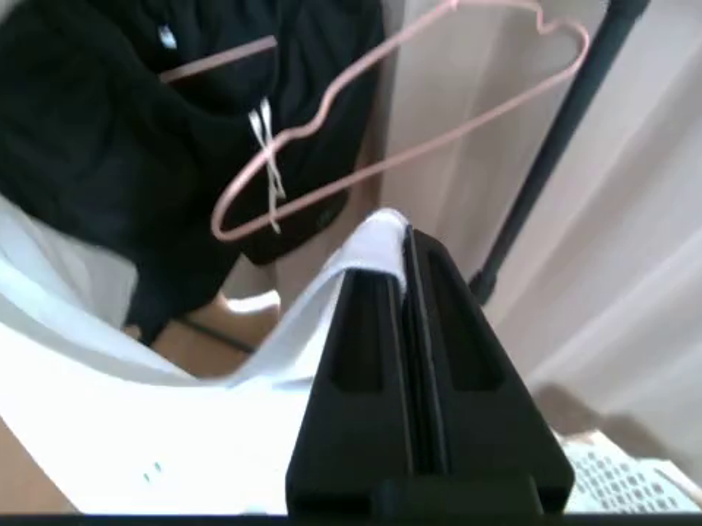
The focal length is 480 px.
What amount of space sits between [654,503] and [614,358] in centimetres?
35.7

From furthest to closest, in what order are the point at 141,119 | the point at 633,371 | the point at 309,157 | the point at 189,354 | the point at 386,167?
the point at 189,354
the point at 633,371
the point at 386,167
the point at 309,157
the point at 141,119

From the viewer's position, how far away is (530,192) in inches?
17.12

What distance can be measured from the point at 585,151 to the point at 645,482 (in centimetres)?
79.7

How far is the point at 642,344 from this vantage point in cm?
92.4

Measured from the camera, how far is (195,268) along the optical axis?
0.71m

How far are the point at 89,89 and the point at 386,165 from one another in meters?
0.44

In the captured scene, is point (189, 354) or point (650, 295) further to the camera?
point (189, 354)

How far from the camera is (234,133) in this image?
0.56 m

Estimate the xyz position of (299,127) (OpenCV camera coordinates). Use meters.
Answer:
(-0.065, -0.172, 0.604)

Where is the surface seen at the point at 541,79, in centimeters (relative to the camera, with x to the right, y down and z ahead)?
(24.3, -23.3, 59.5)

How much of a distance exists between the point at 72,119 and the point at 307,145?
271 millimetres

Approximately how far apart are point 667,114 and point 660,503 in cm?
89.1

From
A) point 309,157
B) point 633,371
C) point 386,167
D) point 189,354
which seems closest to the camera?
point 309,157

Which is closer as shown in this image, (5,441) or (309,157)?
(309,157)

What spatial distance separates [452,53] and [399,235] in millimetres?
572

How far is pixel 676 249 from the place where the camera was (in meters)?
0.71

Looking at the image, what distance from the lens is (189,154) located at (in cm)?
56.3

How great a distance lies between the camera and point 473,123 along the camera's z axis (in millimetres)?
710

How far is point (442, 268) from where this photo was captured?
0.12 meters

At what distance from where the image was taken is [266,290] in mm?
1410

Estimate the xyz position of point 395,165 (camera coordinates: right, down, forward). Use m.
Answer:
(0.076, -0.163, 0.798)

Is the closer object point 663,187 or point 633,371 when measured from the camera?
point 663,187
